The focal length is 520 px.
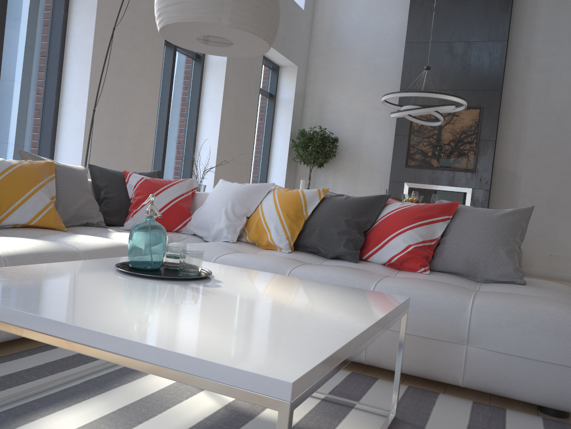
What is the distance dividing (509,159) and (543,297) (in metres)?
6.20

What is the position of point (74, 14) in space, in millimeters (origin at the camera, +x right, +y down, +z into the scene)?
(-1938, -1835, 4778)

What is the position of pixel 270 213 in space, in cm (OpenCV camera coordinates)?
(-9, -1, 319)

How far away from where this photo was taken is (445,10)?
8.05 metres

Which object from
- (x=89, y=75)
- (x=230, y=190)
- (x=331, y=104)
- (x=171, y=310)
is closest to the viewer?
(x=171, y=310)

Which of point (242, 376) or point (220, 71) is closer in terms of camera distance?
point (242, 376)

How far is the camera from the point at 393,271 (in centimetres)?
280

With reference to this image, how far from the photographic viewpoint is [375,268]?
279 cm

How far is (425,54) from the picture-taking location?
8.16 m

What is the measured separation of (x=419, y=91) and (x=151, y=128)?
9.81ft

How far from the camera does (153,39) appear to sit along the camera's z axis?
5.42 metres

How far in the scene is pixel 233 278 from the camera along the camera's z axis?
1.85 metres

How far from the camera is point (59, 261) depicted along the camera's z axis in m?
2.27

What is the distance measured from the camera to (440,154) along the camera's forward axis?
316 inches

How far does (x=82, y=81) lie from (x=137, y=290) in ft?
12.6

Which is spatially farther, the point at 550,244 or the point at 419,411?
the point at 550,244

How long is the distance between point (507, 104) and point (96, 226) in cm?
677

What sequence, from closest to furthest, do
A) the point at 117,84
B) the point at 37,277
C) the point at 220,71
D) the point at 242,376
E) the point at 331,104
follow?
the point at 242,376, the point at 37,277, the point at 117,84, the point at 220,71, the point at 331,104

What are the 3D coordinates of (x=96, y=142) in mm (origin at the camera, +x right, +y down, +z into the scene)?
(-1759, -671, 4859)

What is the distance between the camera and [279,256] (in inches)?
110

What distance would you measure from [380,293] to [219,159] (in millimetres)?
5263

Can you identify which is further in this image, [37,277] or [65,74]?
[65,74]

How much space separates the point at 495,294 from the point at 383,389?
64 cm
